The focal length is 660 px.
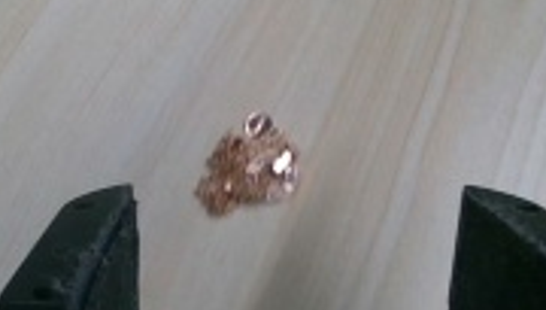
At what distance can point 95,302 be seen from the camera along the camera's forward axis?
0.250 feet

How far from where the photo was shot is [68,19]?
178mm

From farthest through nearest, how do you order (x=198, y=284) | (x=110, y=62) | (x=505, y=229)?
(x=110, y=62)
(x=198, y=284)
(x=505, y=229)

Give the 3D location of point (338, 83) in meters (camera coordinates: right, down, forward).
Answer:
(0.017, -0.019, 0.177)

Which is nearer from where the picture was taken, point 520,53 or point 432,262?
point 432,262

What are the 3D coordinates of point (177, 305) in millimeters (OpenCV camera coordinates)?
(-22, 35, 150)

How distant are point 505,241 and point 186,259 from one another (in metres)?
0.08

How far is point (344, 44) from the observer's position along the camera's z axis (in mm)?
182

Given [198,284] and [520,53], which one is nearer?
[198,284]

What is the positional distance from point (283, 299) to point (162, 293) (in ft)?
0.09

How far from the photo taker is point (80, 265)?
7.6 cm

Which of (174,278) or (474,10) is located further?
(474,10)

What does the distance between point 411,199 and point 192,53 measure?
0.225ft

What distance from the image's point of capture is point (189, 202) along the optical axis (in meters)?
0.16

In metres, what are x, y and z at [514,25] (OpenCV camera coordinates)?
(0.067, -0.036, 0.189)

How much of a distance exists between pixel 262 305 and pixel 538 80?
0.10 m

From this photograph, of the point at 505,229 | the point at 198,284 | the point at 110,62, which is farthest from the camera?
the point at 110,62

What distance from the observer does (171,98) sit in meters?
0.17

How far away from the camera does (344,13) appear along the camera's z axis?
0.612 feet

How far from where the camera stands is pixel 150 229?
157 mm

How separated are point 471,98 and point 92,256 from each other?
0.417 feet

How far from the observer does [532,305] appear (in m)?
0.08

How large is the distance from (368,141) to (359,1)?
4.3 centimetres
